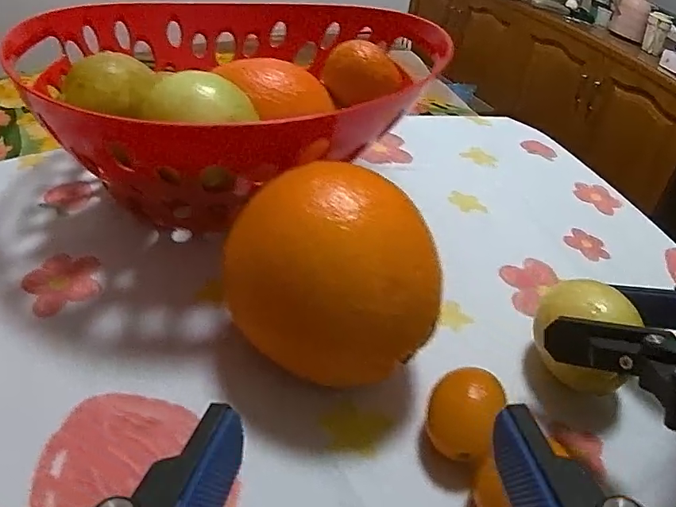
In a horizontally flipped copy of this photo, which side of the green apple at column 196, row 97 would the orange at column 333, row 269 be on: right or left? left
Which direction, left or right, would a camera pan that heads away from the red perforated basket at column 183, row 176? right
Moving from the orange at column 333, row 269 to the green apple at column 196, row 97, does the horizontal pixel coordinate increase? no
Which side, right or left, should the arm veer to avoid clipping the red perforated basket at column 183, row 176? right
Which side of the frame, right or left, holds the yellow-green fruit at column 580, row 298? right
